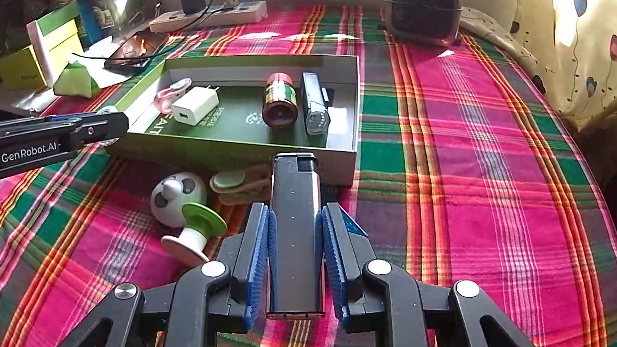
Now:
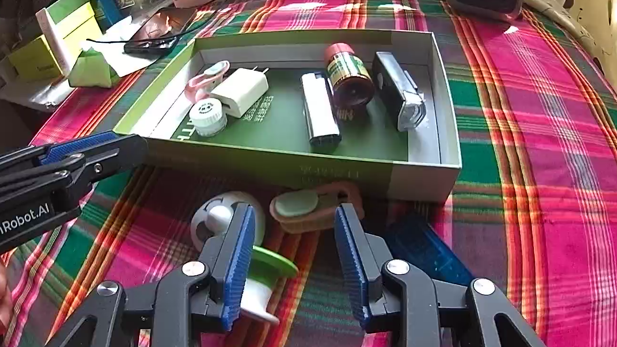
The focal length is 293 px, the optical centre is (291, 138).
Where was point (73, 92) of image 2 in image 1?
[56, 100]
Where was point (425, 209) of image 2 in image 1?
[334, 190]
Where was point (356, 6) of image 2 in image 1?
[305, 36]
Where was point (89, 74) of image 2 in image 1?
[72, 85]
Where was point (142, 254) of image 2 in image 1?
[111, 223]
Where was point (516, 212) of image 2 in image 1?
[419, 194]
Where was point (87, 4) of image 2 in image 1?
[72, 21]
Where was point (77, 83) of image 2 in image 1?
[61, 92]
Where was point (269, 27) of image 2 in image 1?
[228, 52]
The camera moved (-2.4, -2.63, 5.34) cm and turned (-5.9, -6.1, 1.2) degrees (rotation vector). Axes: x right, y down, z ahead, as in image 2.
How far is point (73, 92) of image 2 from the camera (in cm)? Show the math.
Same point in image 1: (56, 100)
Lens distortion: too large to triangulate
Depth by eye ~ 36.3 cm
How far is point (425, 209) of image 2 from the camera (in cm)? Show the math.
Same point in image 1: (334, 190)
Lens distortion: too large to triangulate
Depth by eye ~ 15.5 cm
